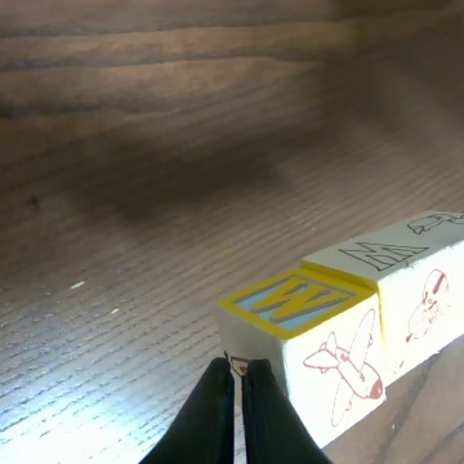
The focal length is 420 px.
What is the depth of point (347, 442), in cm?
22.1
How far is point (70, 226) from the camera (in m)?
0.160
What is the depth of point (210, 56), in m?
0.193
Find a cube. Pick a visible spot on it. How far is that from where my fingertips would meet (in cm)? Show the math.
Where the fingertips would meet: at (236, 381), depth ~ 9.5 cm
Cube: at (347, 320), depth ~ 9.2 cm
Ahead = object depth - fingertip depth = 9.2 - 9.5 = -0.3 cm
Right of the fingertips ~ 2.4 cm
Down from the fingertips ~ -1.5 cm
Total distance = sqrt(ahead**2 + right**2 + down**2) = sqrt((-0.3)**2 + 2.4**2 + (-1.5)**2) = 2.8 cm
